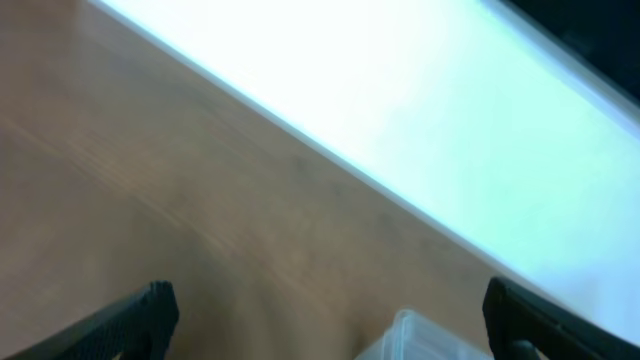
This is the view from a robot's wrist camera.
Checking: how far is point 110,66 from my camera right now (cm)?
About 51.0 cm from the camera.

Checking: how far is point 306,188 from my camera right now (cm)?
About 55.7 cm from the camera.

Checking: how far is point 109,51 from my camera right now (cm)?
About 53.5 cm from the camera.

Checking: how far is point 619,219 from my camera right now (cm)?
About 61.4 cm from the camera.

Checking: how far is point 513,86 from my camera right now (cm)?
About 54.0 cm from the camera.

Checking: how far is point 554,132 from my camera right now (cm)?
About 56.1 cm from the camera.

